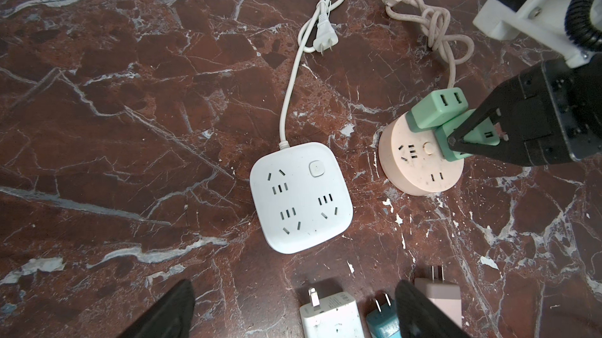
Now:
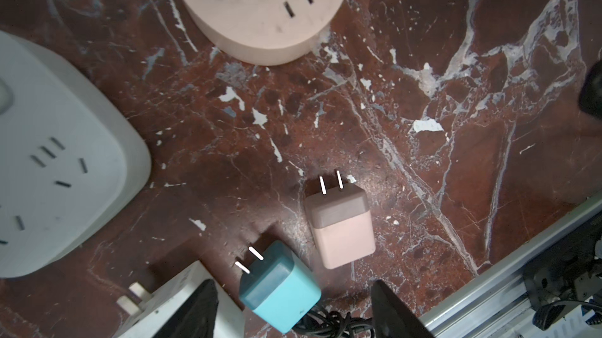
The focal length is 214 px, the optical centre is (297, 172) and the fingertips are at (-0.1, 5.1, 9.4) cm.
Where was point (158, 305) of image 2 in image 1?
[335, 306]
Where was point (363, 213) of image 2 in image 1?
[458, 300]
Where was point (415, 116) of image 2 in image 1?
[482, 253]
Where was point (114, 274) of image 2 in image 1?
[294, 278]
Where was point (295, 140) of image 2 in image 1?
[414, 239]
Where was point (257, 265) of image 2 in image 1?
[382, 310]
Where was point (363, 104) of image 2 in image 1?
[453, 234]
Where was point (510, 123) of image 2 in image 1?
[541, 282]
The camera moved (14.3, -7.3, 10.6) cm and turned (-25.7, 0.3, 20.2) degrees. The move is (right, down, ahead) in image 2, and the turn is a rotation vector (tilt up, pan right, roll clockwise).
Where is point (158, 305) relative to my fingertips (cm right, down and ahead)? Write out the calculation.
Same point in image 1: (335, 306)
Lens distortion: small
Corrected for the turn = (335, 306) rotated by (25.7, -0.3, -20.2) degrees = (351, 180)
Disparity in x = 351 - 158 = 193 px
Pixels from centre = 351 - 297 = 54 px
Depth = (focal length · move right - pixels from centre · move ahead) / disparity = (214 · 14.3 - 54 · 10.6) / 193 = (3060.2 - 572.4) / 193 = 2487.8 / 193 = 12.9 cm
Right of the camera ≈ -8.4 cm
Down from the camera ≈ 7.6 cm
From the fingertips = (right, down, depth) - fingertips = (-8.4, 7.6, 12.9) - (-0.1, 5.1, 9.4) = (-8.3, 2.5, 3.5) cm
Would the fingertips close on that exact spot? no
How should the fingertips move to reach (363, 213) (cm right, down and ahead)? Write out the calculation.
Same point in image 1: (458, 300)
Lens distortion: small
Corrected for the turn = (458, 300) rotated by (25.7, -0.3, -20.2) degrees = (457, 139)
Disparity in x = 457 - 363 = 94 px
Pixels from centre = 457 - 297 = 160 px
Depth = (focal length · move right - pixels from centre · move ahead) / disparity = (214 · 14.3 - 160 · 10.6) / 94 = (3060.2 - 1696) / 94 = 1364.2 / 94 = 14.5 cm
Right of the camera ≈ 4.5 cm
Down from the camera ≈ 2.6 cm
From the fingertips = (right, down, depth) - fingertips = (4.5, 2.6, 14.5) - (-0.1, 5.1, 9.4) = (4.6, -2.5, 5.1) cm
Would the fingertips close on that exact spot? no
